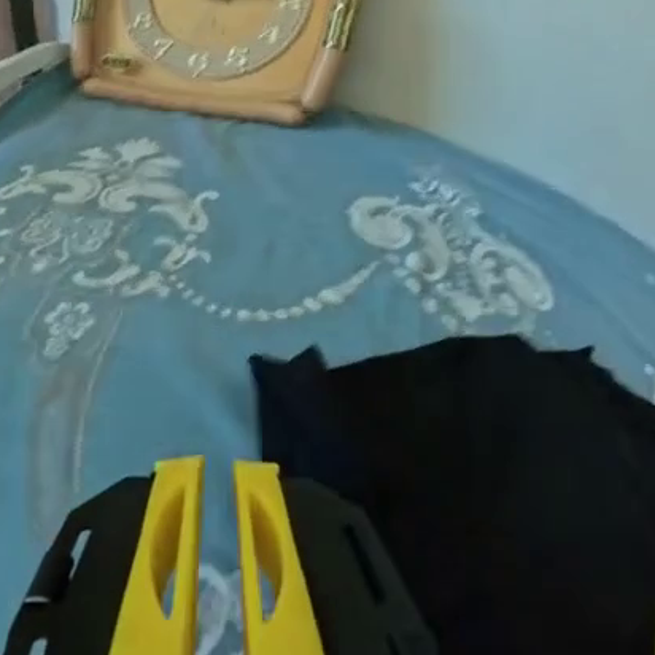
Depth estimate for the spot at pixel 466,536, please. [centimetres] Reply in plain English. The distance between the lens and the spot at pixel 466,536 is 27 centimetres.
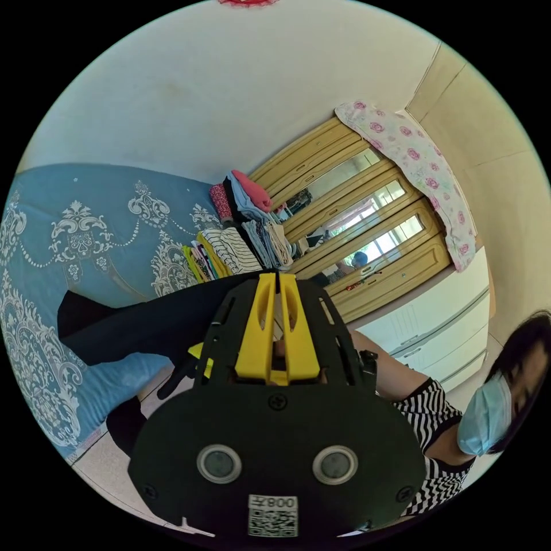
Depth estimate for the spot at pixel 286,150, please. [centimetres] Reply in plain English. The distance between the lens and the spot at pixel 286,150 is 126 centimetres.
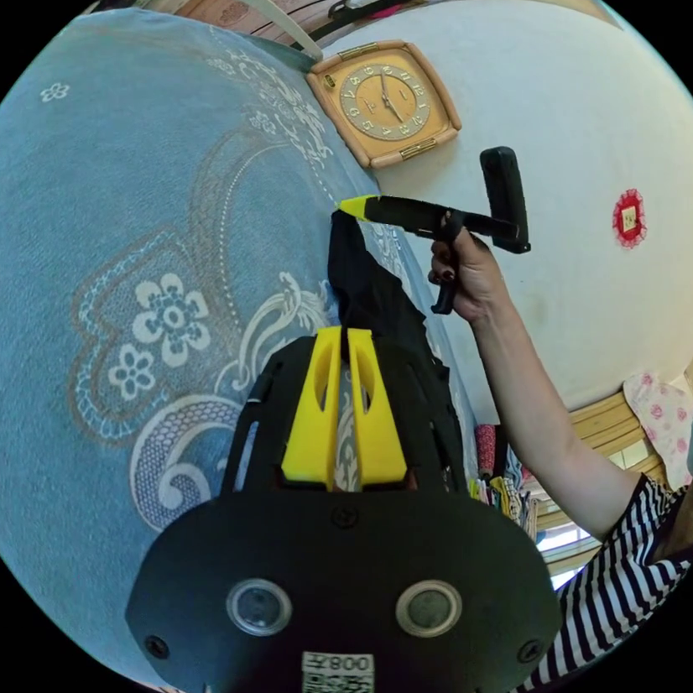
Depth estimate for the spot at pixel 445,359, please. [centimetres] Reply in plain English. The distance between the lens and the spot at pixel 445,359 is 84 centimetres.
